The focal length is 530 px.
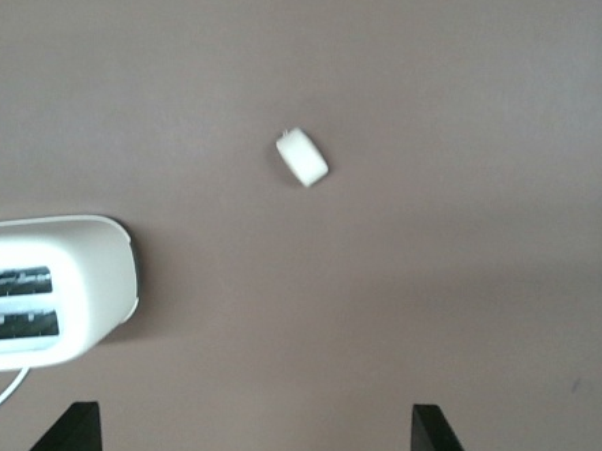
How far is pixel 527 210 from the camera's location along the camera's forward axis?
2.095ft

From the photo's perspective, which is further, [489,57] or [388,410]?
[388,410]

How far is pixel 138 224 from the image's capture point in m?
0.637

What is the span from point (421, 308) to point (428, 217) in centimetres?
11.3

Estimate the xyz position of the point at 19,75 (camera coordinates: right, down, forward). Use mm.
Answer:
(-332, -177, 614)

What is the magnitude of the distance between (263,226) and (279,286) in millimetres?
76

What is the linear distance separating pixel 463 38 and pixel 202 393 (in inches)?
20.95

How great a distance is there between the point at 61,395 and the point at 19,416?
64mm

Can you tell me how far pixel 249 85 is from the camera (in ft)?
2.030

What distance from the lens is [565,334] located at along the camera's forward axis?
65.7 cm

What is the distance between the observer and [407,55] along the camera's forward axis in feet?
2.021

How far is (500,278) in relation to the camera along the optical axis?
648 millimetres

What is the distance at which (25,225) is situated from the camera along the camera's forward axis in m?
0.597

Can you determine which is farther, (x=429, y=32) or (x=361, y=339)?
(x=361, y=339)

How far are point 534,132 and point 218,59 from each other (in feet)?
1.248

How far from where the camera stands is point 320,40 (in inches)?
24.14

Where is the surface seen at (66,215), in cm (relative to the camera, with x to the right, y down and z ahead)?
(-28.6, -1.1, 63.5)

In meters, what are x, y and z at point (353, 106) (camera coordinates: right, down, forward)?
(0.061, -0.138, 0.623)

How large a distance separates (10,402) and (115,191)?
31.0 cm

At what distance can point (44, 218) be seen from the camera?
2.082 feet
